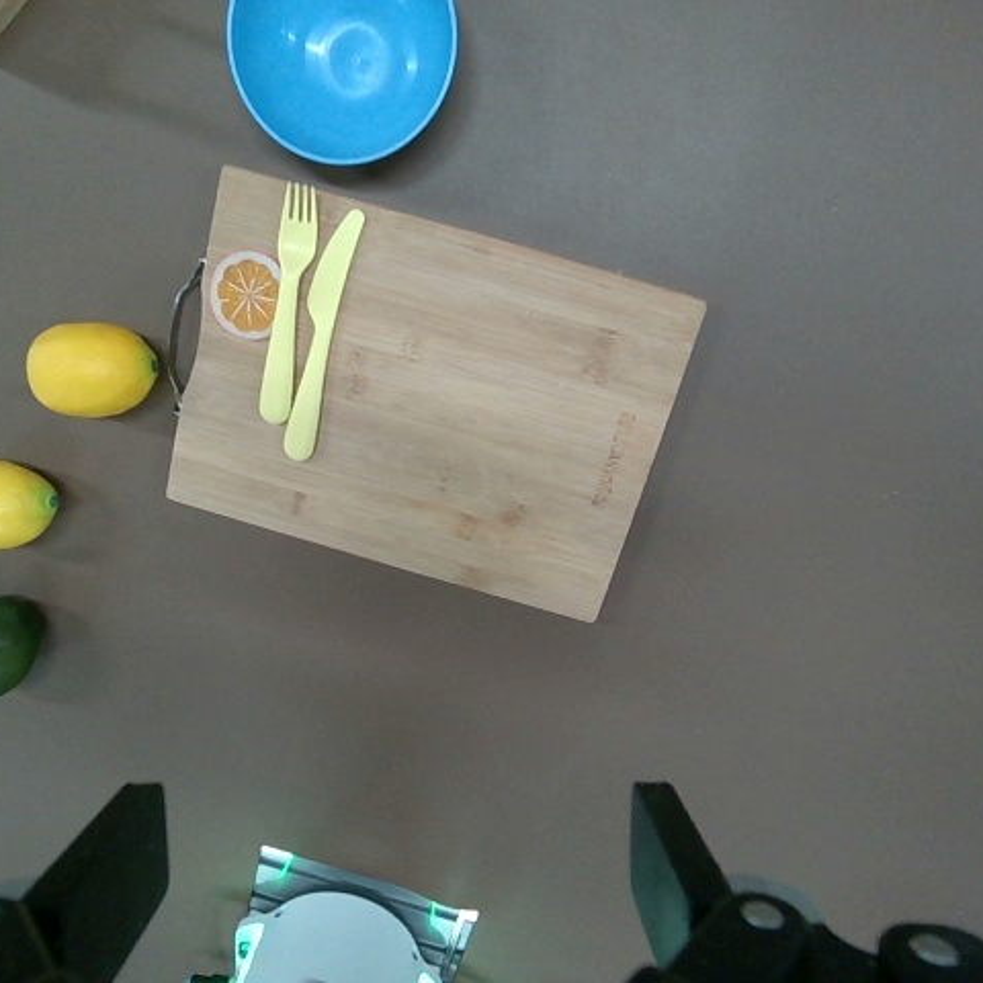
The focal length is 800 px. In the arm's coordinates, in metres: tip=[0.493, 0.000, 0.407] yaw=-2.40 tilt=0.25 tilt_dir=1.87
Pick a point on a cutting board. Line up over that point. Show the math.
Cutting board: pixel (506, 377)
Spot straight below the gripper: (497, 410)
Offset right in the picture ≈ 0.007 m
Offset up in the picture ≈ 0.022 m
Picture right, in the arm's axes = (cos(yaw), sin(yaw)) = (cos(-2.40), sin(-2.40)) = (-0.737, -0.675)
Picture up, in the arm's axes = (-sin(yaw), cos(yaw)) = (0.675, -0.737)
Move = offset right * picture right + offset up * picture up = 0.007 * (-0.737, -0.675) + 0.022 * (0.675, -0.737) = (0.010, -0.021) m
New position = tip + move = (0.493, 0.000) + (0.010, -0.021) = (0.503, -0.021) m
Length of the move = sqrt(0.010^2 + (-0.021)^2) = 0.023 m
Lined up already (within 0.02 m)? 0.023 >= 0.02, so no
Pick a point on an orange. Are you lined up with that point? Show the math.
Orange: pixel (246, 277)
Spot straight below the gripper: (497, 410)
Offset right in the picture ≈ -0.168 m
Offset up in the picture ≈ 0.090 m
Picture right, in the arm's axes = (cos(yaw), sin(yaw)) = (cos(-2.40), sin(-2.40)) = (-0.737, -0.675)
Picture up, in the arm's axes = (-sin(yaw), cos(yaw)) = (0.675, -0.737)
Move = offset right * picture right + offset up * picture up = -0.168 * (-0.737, -0.675) + 0.090 * (0.675, -0.737) = (0.185, 0.047) m
New position = tip + move = (0.493, 0.000) + (0.185, 0.047) = (0.678, 0.047) m
Length of the move = sqrt(0.185^2 + 0.047^2) = 0.191 m
Lined up (within 0.02 m)? 0.191 >= 0.02, so no
